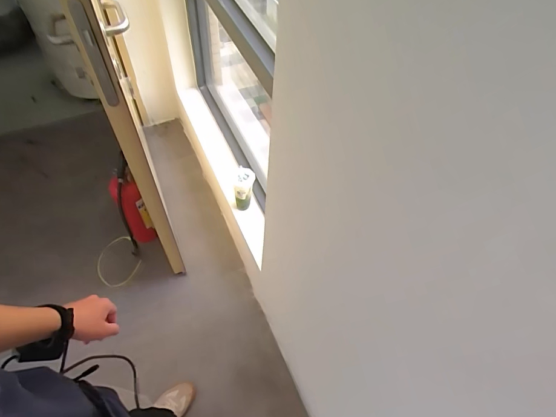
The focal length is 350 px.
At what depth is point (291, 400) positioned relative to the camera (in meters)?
1.29

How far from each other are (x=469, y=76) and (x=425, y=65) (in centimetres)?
14.0

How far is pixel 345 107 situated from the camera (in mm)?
1085

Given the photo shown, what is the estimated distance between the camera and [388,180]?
130.9 cm

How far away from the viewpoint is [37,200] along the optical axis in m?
1.89

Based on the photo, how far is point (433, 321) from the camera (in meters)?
1.46

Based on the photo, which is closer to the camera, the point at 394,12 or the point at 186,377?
the point at 394,12

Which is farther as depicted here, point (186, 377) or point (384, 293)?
point (384, 293)

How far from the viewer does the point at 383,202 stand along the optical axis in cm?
139.6

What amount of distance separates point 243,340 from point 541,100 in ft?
4.13

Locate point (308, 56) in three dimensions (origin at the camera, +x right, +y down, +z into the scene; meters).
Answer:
(0.072, -0.373, 0.894)

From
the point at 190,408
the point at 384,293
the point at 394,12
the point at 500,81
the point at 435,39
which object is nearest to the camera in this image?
the point at 394,12

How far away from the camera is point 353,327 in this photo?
1574 mm

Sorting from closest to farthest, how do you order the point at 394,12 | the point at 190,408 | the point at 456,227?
the point at 394,12 < the point at 190,408 < the point at 456,227

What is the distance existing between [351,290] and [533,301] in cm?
64.8

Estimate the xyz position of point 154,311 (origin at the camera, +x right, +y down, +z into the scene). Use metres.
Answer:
(-0.515, 0.432, 1.433)

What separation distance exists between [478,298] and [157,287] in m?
1.31

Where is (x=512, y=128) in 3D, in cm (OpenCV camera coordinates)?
(69.7, -23.8, 111.3)

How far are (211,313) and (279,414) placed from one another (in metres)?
0.46

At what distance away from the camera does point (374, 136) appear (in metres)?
1.19

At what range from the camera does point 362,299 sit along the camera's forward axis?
1557 millimetres

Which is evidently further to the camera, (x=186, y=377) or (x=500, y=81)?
(x=186, y=377)

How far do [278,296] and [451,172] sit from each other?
891 mm
